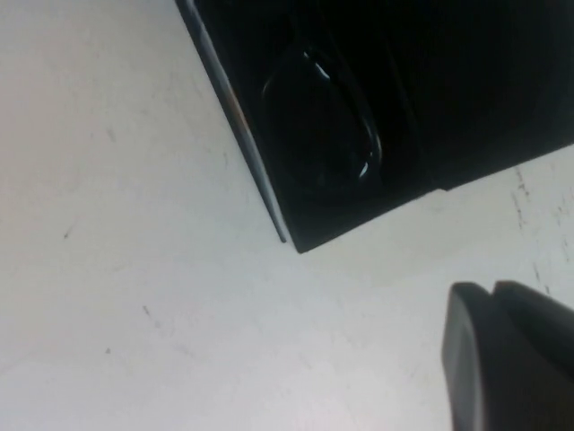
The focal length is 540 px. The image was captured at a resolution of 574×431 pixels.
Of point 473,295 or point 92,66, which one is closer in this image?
point 473,295

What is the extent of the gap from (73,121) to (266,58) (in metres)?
0.081

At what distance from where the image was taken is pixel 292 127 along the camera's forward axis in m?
0.216

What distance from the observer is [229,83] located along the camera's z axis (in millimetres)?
212

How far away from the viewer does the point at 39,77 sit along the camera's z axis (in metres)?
0.215

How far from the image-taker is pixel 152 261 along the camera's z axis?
23.3 centimetres

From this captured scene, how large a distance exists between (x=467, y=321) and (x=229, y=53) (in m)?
0.145

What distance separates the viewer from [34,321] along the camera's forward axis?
0.228 meters

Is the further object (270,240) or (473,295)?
(270,240)

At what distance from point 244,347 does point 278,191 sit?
7.6cm

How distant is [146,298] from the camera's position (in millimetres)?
235

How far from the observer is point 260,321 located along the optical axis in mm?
246

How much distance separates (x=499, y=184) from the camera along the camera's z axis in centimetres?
25.5

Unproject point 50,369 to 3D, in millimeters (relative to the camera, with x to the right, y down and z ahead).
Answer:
(-99, 60, 232)

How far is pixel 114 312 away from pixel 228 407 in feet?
0.221

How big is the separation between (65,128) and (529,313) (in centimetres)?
18.8

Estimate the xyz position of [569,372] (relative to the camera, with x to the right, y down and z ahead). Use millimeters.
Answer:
(37, 19, 72)

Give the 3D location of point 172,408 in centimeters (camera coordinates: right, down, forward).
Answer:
(-5.0, 8.1, 24.4)

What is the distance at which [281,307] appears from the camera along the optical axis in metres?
0.246

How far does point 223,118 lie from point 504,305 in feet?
0.516
